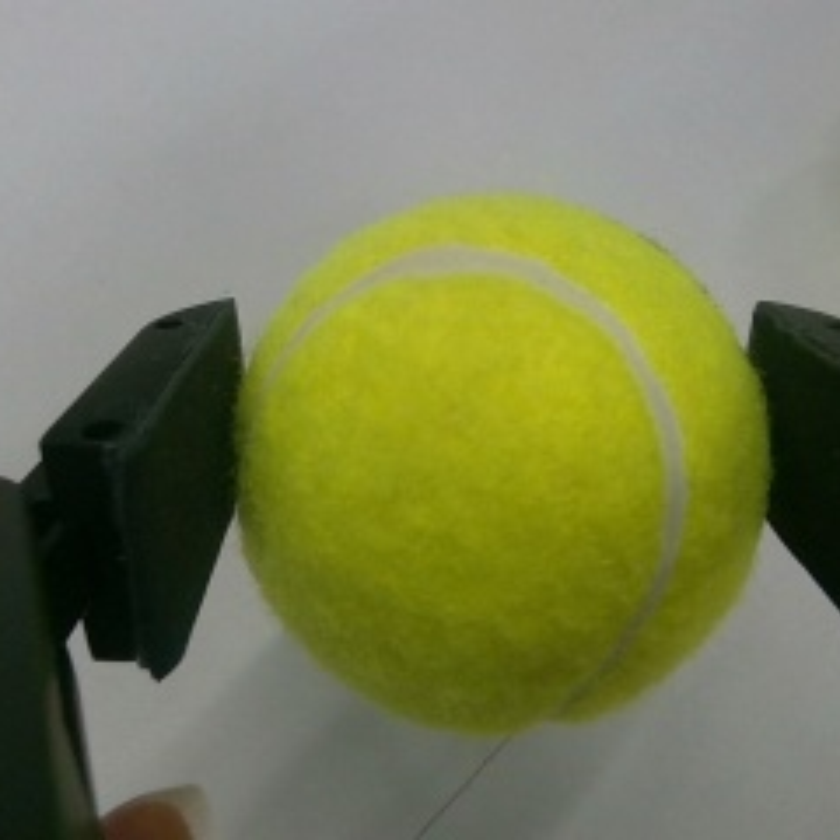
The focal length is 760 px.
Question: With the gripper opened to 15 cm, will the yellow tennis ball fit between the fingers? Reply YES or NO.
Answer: YES

